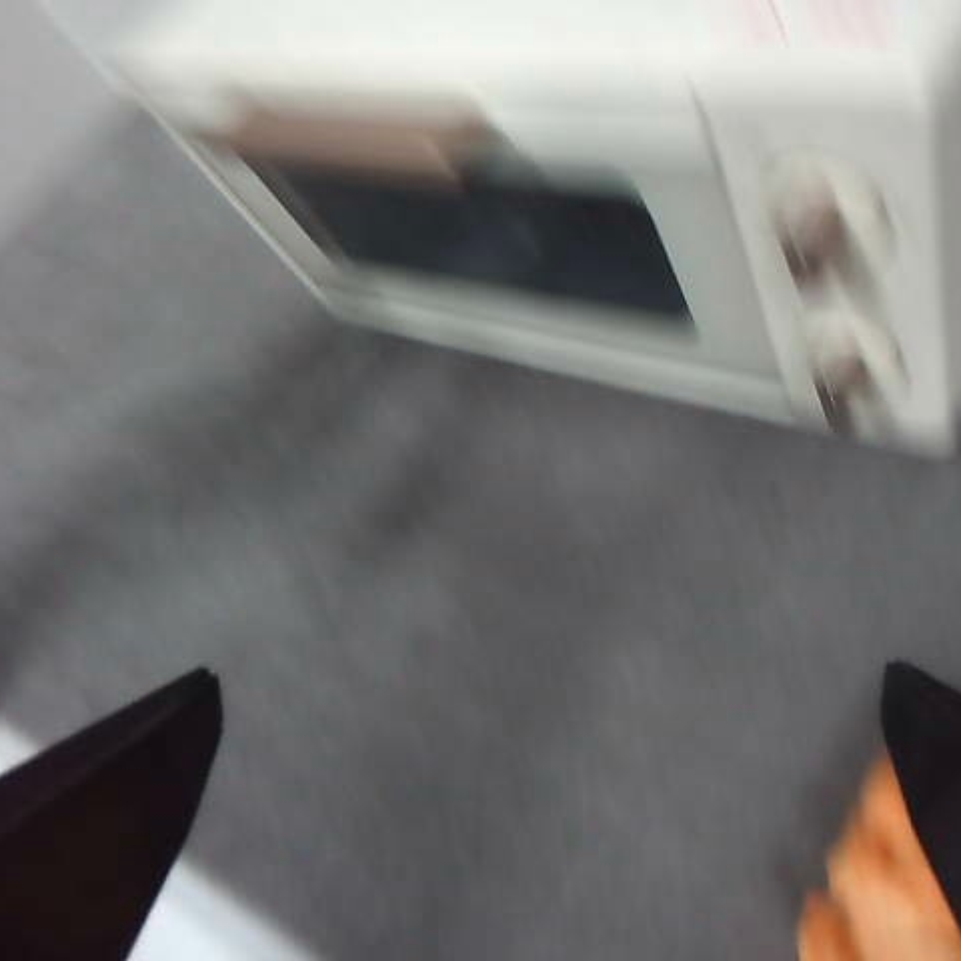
Is the bread at <869, 885> left or right of the fingertips from this viewpoint?
A) left
B) right
B
Which direction on screen, down or up, brings the oven at <577, 181> to the bread at <869, 885>?
A) down
B) up
A
Which way must the oven at <577, 181> move to reach the bread at <869, 885>, left or right?
A) left
B) right
B
Would moving the gripper ahead by 20cm carry its fingertips past the bread at <869, 885>?
A) No
B) Yes
B
